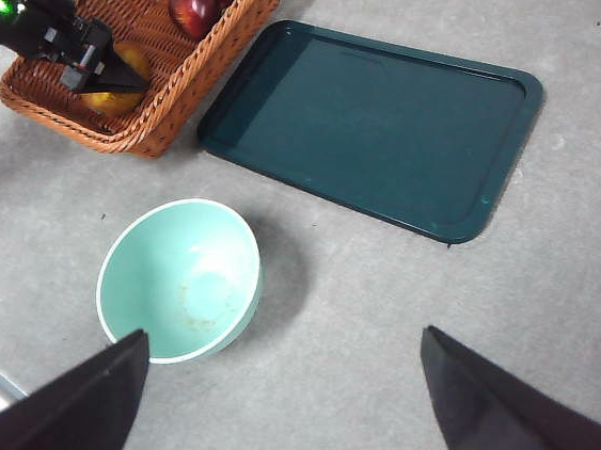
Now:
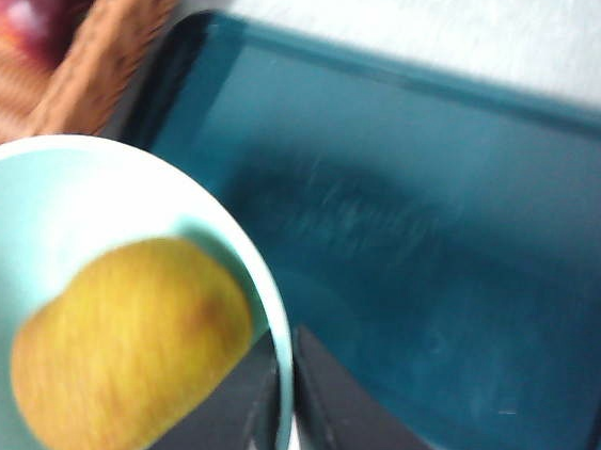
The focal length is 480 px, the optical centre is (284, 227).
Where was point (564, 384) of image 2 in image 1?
[459, 187]
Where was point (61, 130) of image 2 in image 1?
[209, 54]
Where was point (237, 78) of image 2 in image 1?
[298, 53]
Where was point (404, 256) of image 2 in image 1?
[380, 133]
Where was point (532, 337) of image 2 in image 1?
[444, 167]
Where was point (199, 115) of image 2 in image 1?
[274, 70]
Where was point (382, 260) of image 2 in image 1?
[368, 135]
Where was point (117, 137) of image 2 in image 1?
[227, 81]
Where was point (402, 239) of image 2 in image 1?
[381, 125]
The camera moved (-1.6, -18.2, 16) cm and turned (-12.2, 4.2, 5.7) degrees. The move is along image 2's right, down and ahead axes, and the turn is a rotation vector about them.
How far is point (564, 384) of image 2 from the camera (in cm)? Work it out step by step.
Same point in image 1: (459, 187)
Lens distortion: small
Corrected for the turn = (459, 187) rotated by (12.2, -4.2, -5.7) degrees = (417, 67)
Parallax in y = 67 - 384 = -317 px
Pixels from centre = 67 - 227 = -160 px
Depth = (focal length · move down - pixels from centre · move ahead) / parallax = (480 · (-18.2) - (-160) · 16) / (-317) = (-8736 - (-2560)) / (-317) = -6176 / (-317) = 19.5 cm
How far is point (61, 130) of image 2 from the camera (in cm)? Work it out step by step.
Same point in image 1: (209, 54)
Lens distortion: small
Corrected for the turn = (209, 54) rotated by (12.2, -4.2, -5.7) degrees = (138, -66)
Parallax in y = -66 - 130 = -196 px
Pixels from centre = -66 - 227 = -293 px
Depth = (focal length · move down - pixels from centre · move ahead) / parallax = (480 · (-18.2) - (-293) · 16) / (-196) = (-8736 - (-4688)) / (-196) = -4048 / (-196) = 20.7 cm
